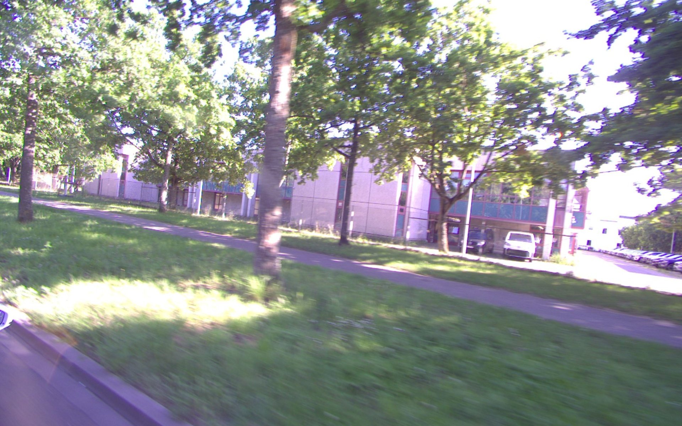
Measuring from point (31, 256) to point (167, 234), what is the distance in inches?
243

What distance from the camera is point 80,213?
16.6 m

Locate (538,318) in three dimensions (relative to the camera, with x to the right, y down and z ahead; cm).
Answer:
(330, 155, 591)

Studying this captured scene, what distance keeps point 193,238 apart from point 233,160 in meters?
14.6

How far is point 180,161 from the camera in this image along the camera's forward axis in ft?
78.8

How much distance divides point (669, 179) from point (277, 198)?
16.1 m

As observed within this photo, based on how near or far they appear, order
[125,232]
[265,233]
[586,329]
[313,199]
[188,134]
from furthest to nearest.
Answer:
1. [313,199]
2. [188,134]
3. [125,232]
4. [586,329]
5. [265,233]

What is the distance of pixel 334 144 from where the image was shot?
12.8 metres

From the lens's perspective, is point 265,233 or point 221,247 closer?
point 265,233

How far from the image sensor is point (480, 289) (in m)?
8.44

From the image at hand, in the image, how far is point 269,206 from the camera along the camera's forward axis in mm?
5106

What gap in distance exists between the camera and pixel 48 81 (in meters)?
8.54

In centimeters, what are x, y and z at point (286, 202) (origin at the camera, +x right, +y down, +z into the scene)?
(-687, -239, 4303)

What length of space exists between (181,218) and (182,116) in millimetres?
5232

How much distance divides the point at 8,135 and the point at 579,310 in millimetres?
42716

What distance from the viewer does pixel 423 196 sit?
29.9 m

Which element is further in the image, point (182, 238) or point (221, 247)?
point (182, 238)

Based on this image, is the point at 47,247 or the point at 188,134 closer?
the point at 47,247

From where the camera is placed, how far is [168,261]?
732 centimetres

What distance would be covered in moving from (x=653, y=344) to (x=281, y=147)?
587 cm

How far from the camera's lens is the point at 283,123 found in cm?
511

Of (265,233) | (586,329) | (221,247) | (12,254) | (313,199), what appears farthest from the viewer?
(313,199)

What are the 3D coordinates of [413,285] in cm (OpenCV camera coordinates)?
(159, 136, 787)
